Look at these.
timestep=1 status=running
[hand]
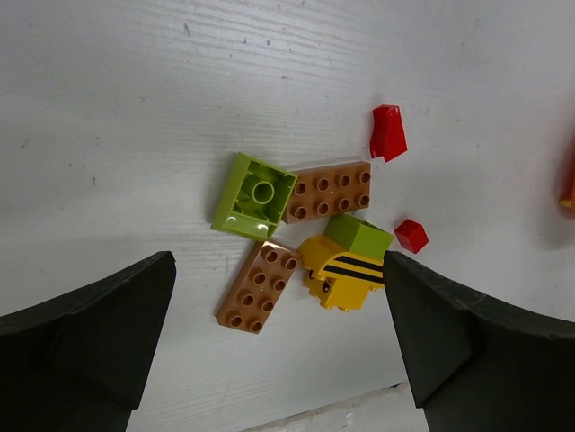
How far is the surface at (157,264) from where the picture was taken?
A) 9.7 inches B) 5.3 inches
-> B
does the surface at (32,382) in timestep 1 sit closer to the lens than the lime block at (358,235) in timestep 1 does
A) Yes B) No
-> A
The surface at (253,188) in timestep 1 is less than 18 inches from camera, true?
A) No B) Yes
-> B
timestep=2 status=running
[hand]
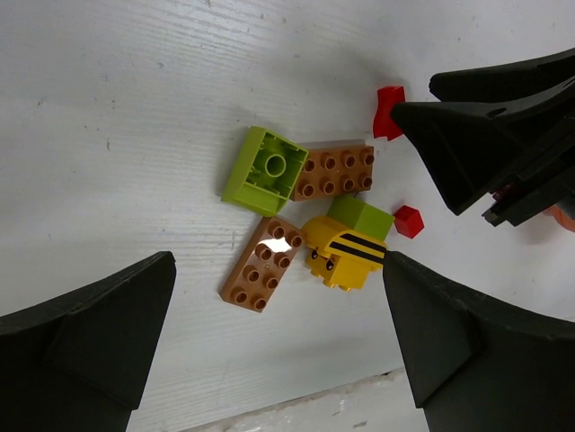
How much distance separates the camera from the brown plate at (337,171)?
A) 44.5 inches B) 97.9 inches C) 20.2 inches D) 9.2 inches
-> D
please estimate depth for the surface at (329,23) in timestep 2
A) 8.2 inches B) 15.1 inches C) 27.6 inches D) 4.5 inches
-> A
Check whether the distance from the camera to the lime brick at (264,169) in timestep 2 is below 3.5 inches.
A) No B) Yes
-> A
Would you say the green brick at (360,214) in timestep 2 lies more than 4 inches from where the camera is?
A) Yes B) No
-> A
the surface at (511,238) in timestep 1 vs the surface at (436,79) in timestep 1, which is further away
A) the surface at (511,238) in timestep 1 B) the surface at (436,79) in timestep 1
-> A
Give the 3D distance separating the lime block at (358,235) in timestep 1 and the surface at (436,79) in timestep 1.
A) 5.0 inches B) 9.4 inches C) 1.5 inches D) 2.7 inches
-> A
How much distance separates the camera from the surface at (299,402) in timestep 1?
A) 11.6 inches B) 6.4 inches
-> A
